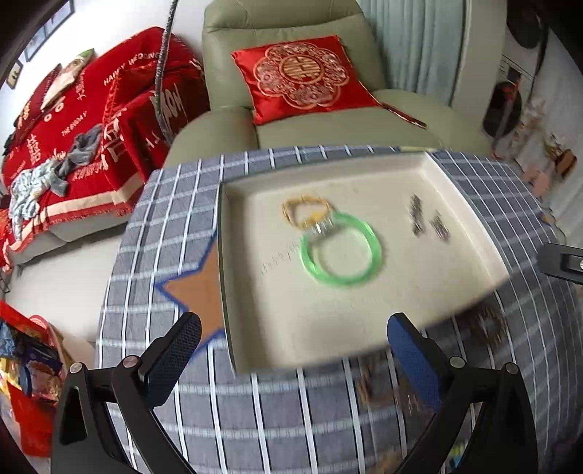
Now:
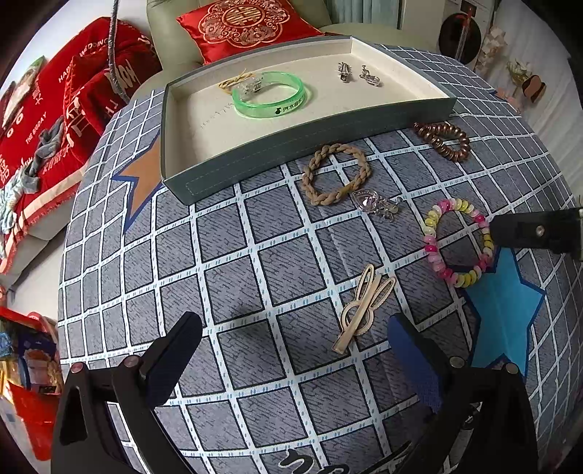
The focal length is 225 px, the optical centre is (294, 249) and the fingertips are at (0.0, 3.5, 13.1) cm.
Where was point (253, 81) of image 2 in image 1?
[324, 225]
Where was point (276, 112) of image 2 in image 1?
[347, 284]
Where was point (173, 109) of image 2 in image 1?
[228, 223]
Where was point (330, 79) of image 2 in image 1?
[400, 224]
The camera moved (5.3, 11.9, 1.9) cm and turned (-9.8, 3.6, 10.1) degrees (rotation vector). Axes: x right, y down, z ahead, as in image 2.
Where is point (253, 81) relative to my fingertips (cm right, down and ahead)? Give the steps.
In image 1: (324, 225)
Lens distortion: too large to triangulate
Depth ≈ 20.1 cm
Right of the camera ≈ -4.6 cm
Down from the camera ≈ -19.2 cm
From the fingertips = (right, down, depth) - fingertips = (-4.6, -19.2, 20.1) - (0.0, 3.5, 13.1) = (-4.6, -22.7, 7.0) cm
If I closed now, would that point be between the fingertips? no
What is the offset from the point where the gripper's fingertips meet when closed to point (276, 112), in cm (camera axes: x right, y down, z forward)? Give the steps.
In image 1: (347, 284)
Lens distortion: too large to triangulate
Depth ≈ 18.3 cm
Right of the camera ≈ -1.6 cm
Down from the camera ≈ -12.8 cm
From the fingertips = (right, down, depth) - fingertips = (-1.6, -12.8, 18.3) - (0.0, 3.5, 13.1) = (-1.6, -16.3, 5.2) cm
If I closed now, would that point be between the fingertips? no
